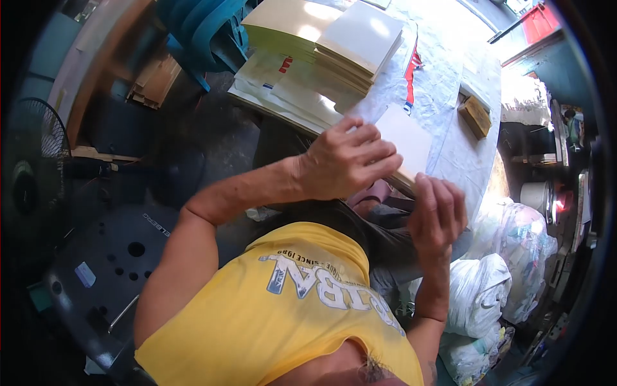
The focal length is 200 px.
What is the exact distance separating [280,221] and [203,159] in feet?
2.824

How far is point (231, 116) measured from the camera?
3.684ft

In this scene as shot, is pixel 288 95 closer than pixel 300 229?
Yes

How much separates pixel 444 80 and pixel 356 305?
472 millimetres

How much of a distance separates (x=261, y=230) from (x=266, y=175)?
291 mm

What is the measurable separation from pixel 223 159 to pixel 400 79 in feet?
3.434

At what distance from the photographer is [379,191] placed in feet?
2.482

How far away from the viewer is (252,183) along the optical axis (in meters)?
0.273

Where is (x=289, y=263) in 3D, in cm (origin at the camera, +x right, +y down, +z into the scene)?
(-1.8, 10.7, 26.2)

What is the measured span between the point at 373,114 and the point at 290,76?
0.545 ft

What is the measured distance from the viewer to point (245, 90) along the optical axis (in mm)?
332

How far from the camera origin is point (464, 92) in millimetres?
297

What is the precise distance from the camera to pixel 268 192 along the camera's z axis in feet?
0.874

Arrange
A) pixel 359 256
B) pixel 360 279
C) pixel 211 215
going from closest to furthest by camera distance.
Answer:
pixel 211 215 → pixel 360 279 → pixel 359 256

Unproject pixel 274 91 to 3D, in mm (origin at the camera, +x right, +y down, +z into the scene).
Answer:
(-49, -170, 321)

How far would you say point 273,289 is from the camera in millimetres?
207

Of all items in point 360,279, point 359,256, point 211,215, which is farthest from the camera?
point 359,256

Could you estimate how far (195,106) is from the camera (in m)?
1.120

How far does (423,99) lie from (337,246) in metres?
0.355

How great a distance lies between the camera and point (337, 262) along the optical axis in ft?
1.024

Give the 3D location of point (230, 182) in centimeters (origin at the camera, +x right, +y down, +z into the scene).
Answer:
(-10.9, -0.8, 28.8)
